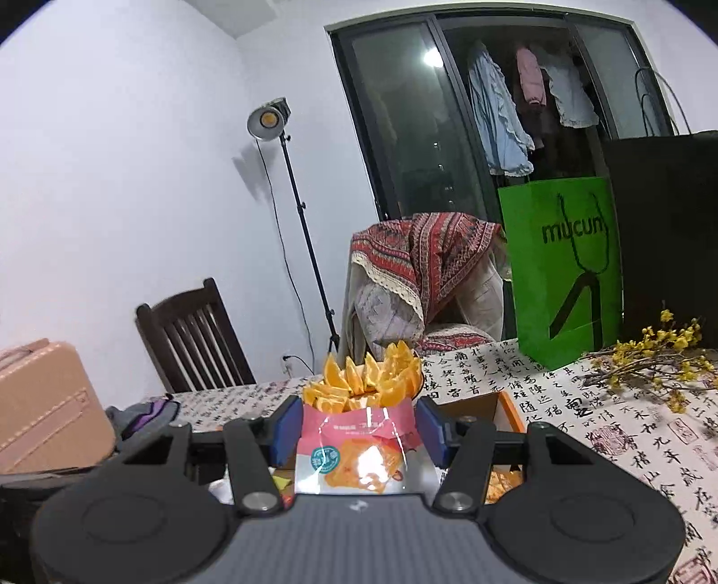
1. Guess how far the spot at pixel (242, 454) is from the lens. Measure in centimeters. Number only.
7.3
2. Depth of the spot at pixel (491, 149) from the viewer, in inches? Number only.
82.2
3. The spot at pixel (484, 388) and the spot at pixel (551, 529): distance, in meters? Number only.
0.433
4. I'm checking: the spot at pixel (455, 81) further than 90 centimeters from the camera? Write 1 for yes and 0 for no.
1
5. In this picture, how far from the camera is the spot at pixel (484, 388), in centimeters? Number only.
44.7
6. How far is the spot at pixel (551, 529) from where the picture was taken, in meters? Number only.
0.043
